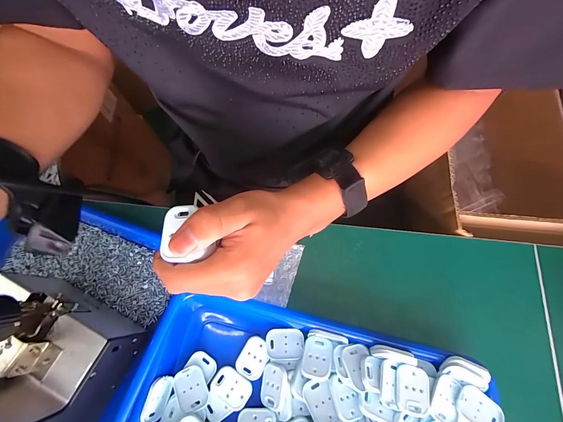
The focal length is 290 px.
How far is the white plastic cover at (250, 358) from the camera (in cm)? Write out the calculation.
Edges: (264, 340), (243, 376)
Actual span ≈ 4.4 cm
Span in the image = √((264 − 243)² + (376 − 340)²) = 42 px
Depth = focal length × actual span / span in the image = 290 × 4.4 / 42 = 30.4 cm
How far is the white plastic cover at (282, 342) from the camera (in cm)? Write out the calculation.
Edges: (266, 344), (304, 344)
Actual span ≈ 4.0 cm
Span in the image = 304 − 266 = 38 px
Depth = focal length × actual span / span in the image = 290 × 4.0 / 38 = 30.5 cm
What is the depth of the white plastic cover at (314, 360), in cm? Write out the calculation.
Edges: (316, 336), (316, 380)
Actual span ≈ 4.4 cm
Span in the image = 380 − 336 = 44 px
Depth = focal length × actual span / span in the image = 290 × 4.4 / 44 = 29.0 cm
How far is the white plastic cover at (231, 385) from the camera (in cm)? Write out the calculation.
Edges: (215, 375), (248, 399)
Actual span ≈ 4.2 cm
Span in the image = √((248 − 215)² + (399 − 375)²) = 41 px
Depth = focal length × actual span / span in the image = 290 × 4.2 / 41 = 29.7 cm
